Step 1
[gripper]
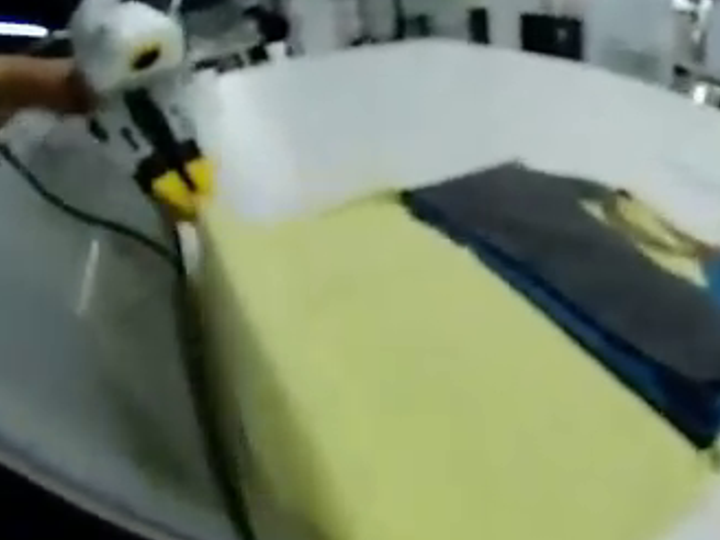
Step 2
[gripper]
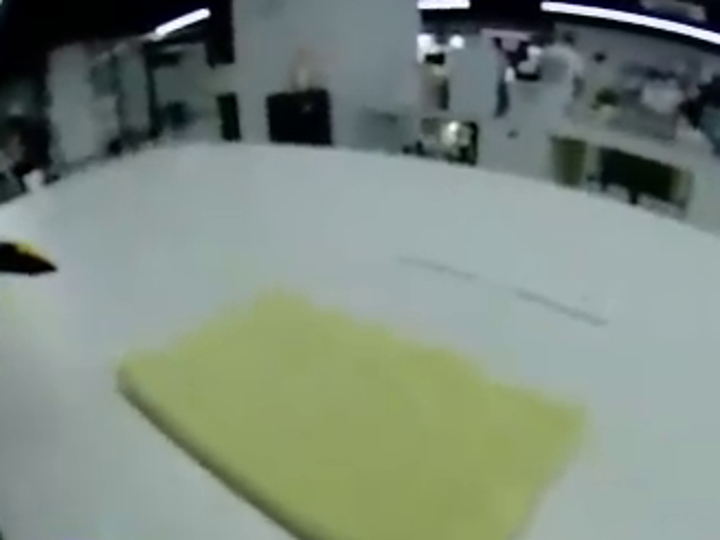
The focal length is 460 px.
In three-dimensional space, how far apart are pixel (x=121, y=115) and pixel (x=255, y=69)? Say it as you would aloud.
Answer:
Three thousand two hundred forty-four millimetres.
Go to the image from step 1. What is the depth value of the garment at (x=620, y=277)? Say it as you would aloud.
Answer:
Two hundred seventy-nine millimetres.
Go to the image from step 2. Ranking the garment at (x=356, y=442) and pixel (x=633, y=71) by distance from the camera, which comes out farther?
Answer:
Pixel (x=633, y=71).
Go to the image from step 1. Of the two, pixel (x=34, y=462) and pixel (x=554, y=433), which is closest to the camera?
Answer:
Pixel (x=34, y=462).
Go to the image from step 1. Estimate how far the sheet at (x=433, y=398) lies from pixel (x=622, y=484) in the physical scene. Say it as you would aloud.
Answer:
One hundred one millimetres.
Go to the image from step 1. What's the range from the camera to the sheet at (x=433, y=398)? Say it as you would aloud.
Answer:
Two hundred eighteen millimetres.
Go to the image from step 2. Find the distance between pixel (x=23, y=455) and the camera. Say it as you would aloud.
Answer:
Three hundred one millimetres.
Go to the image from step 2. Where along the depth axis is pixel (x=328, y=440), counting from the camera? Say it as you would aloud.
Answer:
Three hundred twenty-eight millimetres.
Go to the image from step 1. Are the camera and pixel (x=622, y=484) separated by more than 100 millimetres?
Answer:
Yes.
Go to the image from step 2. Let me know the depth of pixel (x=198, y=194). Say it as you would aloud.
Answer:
One thousand twenty-eight millimetres.
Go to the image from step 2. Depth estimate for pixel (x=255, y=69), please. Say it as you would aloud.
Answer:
Three thousand eighty-eight millimetres.
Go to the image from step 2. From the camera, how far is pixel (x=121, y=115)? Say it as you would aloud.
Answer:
Five thousand two hundred fifty-one millimetres.
